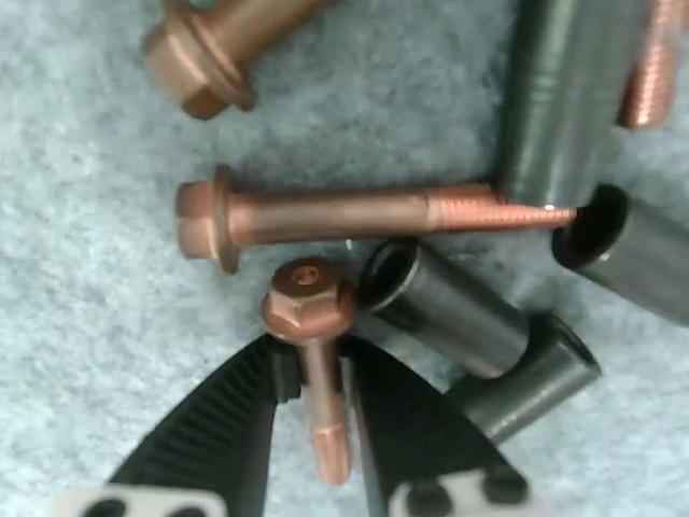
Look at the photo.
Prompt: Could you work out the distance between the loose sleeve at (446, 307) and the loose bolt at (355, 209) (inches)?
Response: Roughly 1.1 inches.

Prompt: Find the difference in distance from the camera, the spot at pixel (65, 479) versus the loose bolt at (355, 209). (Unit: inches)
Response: Roughly 2.2 inches.

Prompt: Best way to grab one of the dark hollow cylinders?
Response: Pinch it across its outer sides.

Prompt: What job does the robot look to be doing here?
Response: It seems to be picking metal parts out of a loose pile.

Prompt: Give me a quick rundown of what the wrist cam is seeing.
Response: Several copper-colored flanged hex bolts and dark metal sleeves are scattered on a mottled grey surface. Two black ribbed gripper fingers come in from the bottom, with one of the bolts between them.

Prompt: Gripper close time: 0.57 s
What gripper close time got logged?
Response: The logged gripper close time is 0.57 s.

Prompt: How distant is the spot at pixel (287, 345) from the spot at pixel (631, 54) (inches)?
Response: Roughly 3.3 inches.

